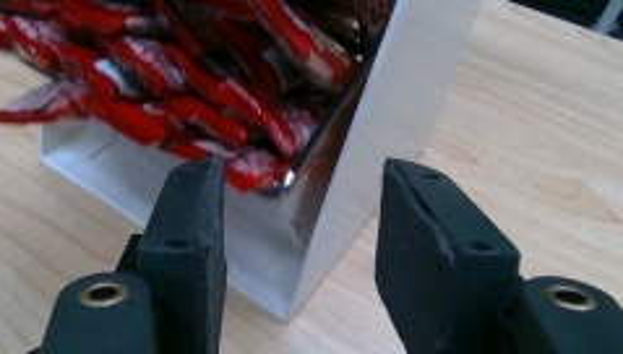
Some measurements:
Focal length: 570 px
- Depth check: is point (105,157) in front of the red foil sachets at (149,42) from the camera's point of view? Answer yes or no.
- No
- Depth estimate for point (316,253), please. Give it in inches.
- The camera is 7.9 in from point (316,253).
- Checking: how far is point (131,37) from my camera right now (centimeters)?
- Roughly 15.0 cm from the viewpoint.
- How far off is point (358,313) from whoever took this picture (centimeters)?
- 21.7 cm from the camera.
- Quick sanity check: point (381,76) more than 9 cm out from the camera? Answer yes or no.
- Yes
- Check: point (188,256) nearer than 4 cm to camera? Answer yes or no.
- No
